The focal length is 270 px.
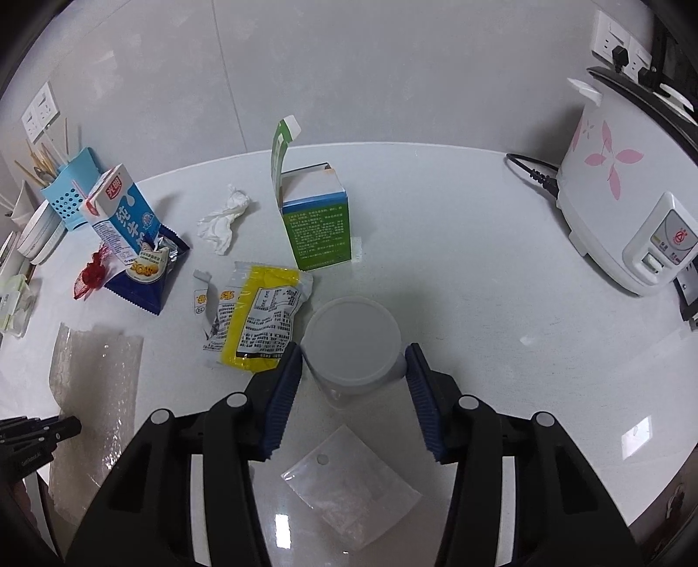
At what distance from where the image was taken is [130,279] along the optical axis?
0.191m

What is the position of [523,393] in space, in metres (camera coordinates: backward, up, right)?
(-0.166, -0.084, 0.130)

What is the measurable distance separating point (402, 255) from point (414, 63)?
0.824ft

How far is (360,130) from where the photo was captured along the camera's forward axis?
0.337 meters

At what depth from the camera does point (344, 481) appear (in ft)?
0.464

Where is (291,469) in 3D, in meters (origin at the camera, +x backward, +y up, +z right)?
(-0.146, -0.125, -0.043)

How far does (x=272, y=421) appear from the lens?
0.072m

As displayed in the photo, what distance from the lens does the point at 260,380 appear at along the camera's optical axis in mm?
87

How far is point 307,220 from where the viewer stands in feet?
0.606

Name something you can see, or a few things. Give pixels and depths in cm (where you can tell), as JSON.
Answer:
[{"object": "open green carton", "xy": [316, 231], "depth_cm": 19.6}, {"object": "rice cooker", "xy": [624, 210]}, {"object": "yellow snack wrapper", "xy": [262, 323], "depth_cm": 18.2}, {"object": "blue snack bag", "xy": [148, 275], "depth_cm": 20.2}, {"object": "clear bag", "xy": [354, 493]}, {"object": "white lidded plastic cup", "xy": [351, 332], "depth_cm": 10.0}]

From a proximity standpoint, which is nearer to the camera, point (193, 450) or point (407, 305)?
point (193, 450)

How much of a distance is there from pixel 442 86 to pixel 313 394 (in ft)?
1.242

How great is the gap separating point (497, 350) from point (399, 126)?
1.031 ft

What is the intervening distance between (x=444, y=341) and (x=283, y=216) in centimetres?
14.9

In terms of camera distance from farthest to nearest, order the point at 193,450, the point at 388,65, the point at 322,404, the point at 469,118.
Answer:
the point at 469,118
the point at 388,65
the point at 322,404
the point at 193,450

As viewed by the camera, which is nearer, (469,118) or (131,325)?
(131,325)

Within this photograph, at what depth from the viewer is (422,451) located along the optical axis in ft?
0.497

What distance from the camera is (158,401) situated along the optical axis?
166mm
